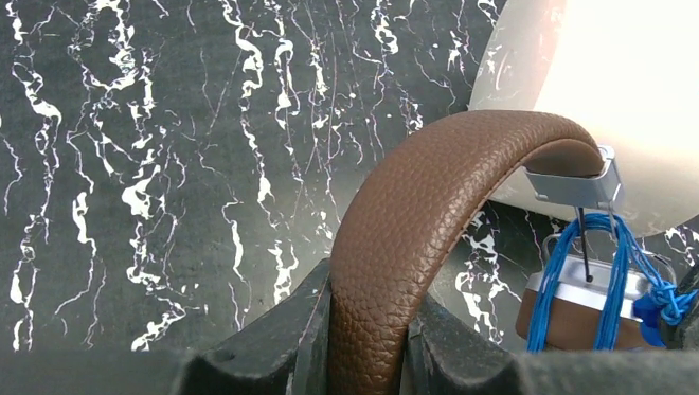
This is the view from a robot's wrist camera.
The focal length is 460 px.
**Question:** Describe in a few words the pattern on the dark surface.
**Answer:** white marble-like veins

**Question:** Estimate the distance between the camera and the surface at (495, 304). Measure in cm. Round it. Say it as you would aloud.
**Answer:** forty-seven centimetres

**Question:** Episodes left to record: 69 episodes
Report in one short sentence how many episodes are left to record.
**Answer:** There are 69 episodes left to record.

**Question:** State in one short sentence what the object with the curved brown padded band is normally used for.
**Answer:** It is a pair of headphones, normally used for listening to audio.

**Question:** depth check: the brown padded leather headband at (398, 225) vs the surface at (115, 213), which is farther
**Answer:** the surface at (115, 213)

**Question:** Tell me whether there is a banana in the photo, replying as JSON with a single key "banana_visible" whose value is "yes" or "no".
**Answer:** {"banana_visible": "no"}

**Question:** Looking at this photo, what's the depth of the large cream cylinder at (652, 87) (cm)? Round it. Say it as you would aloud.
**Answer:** thirty centimetres

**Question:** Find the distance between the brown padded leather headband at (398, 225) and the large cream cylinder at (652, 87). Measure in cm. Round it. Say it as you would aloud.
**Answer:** twenty-nine centimetres

